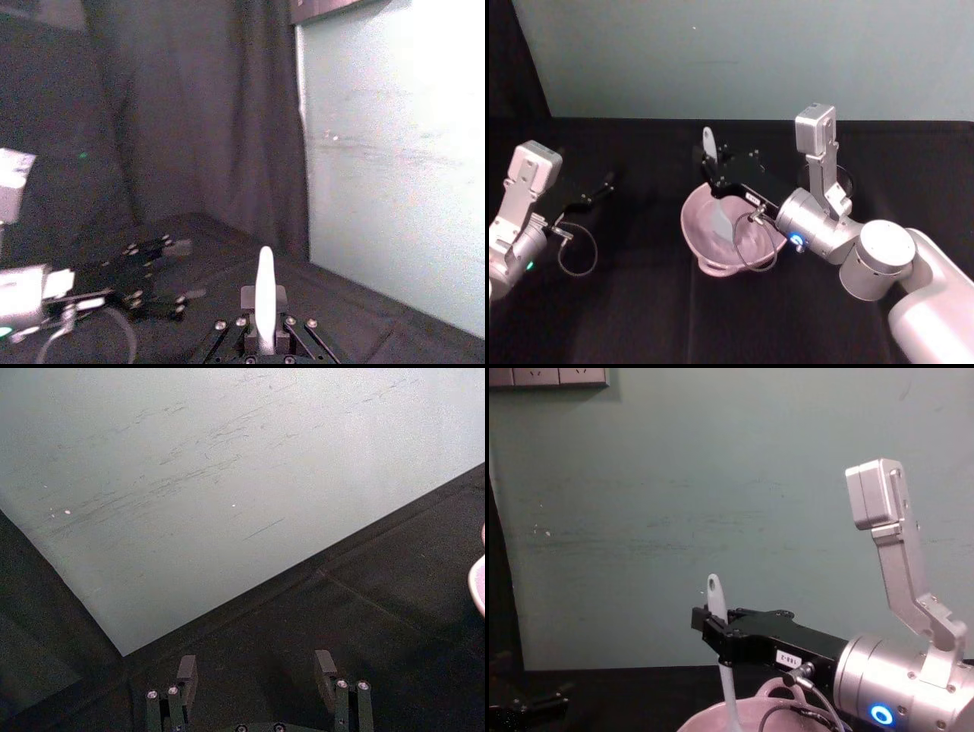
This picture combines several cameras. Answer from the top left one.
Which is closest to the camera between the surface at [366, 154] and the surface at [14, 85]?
The surface at [14, 85].

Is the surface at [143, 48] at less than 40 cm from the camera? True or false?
False.

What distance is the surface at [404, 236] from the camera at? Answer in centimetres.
Approx. 70.7 cm.

